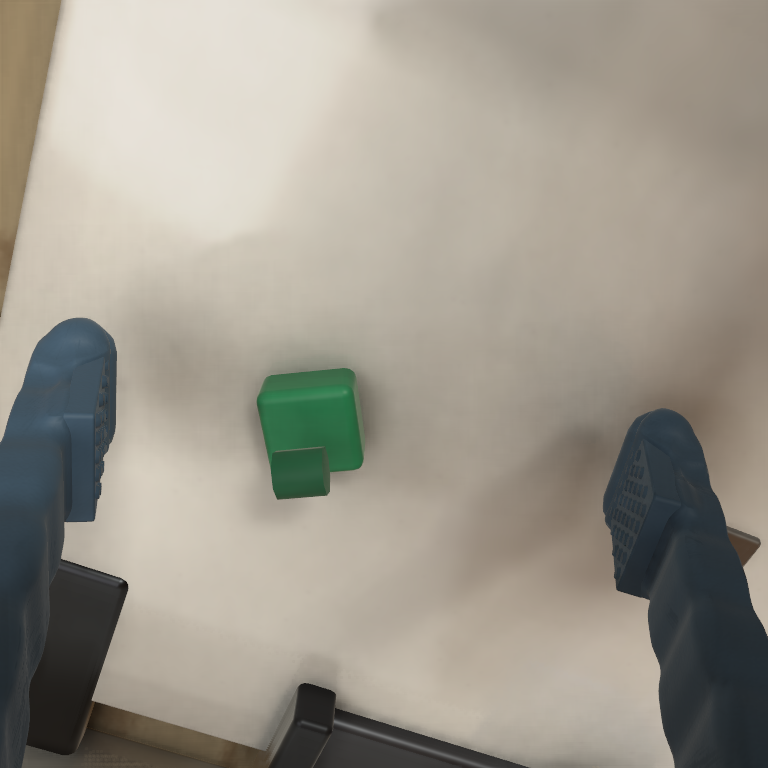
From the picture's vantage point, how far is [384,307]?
0.183 meters

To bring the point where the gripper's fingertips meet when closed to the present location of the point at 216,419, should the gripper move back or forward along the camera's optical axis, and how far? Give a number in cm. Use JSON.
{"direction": "forward", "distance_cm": 2.2}

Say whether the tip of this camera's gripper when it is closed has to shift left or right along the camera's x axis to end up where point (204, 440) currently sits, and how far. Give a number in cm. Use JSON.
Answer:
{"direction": "left", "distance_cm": 4.9}

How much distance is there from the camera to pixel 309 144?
0.166 m

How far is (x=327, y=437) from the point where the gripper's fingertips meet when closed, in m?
0.016

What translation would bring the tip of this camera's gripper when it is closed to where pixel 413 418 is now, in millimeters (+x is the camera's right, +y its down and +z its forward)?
(11, 1, 20)

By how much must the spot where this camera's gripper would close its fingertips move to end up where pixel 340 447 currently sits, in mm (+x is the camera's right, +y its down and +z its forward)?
(-9, 8, 10)

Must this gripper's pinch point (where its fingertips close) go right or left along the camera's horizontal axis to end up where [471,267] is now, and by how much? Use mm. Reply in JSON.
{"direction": "right", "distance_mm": 25}

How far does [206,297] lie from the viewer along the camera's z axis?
0.600 feet

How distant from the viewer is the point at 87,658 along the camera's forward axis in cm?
23.5

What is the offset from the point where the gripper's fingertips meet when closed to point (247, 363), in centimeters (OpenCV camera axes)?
(-3.5, -1.5, 1.4)

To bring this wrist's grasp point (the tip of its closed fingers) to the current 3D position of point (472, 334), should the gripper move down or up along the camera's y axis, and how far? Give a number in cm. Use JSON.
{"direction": "up", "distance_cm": 2.2}

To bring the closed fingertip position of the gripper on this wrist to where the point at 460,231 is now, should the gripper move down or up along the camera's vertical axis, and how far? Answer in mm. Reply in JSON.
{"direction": "up", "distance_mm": 47}

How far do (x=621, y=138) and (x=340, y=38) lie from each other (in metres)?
0.069

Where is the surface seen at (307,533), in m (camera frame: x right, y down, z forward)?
(-0.023, 0.046, 0.214)

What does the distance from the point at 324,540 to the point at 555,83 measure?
14.1cm

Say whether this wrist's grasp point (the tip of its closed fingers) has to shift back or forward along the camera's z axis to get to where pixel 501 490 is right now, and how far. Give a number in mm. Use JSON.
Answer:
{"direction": "forward", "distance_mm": 30}

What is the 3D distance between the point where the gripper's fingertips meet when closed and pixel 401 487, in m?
0.038

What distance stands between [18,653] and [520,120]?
144 millimetres

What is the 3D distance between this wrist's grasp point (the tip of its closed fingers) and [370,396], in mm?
19
